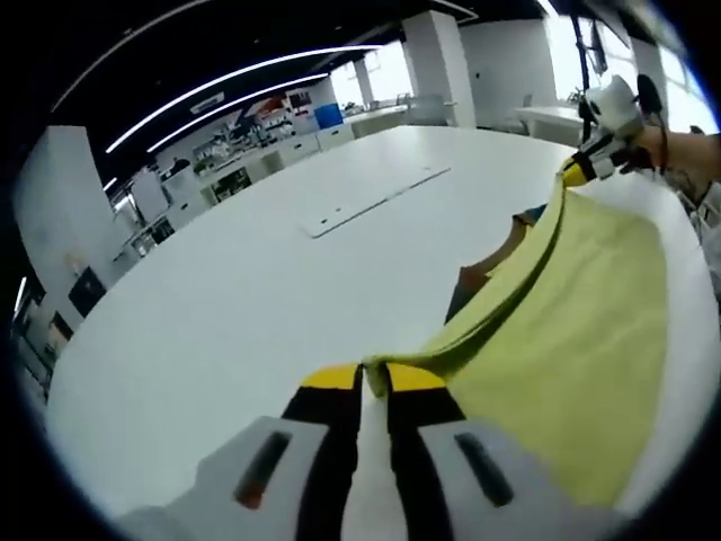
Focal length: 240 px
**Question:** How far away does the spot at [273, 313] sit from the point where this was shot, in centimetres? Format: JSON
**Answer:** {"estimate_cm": 22.5}

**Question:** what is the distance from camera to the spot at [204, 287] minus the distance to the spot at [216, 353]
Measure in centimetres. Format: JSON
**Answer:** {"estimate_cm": 10.6}

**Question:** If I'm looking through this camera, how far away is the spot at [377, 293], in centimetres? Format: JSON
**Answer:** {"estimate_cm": 21.4}

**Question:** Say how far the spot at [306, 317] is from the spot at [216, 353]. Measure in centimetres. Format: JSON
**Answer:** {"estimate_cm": 10.9}

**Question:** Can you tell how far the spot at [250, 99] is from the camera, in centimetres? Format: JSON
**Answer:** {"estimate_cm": 423.4}

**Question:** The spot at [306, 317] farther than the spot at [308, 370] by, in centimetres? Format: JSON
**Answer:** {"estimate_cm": 4.4}

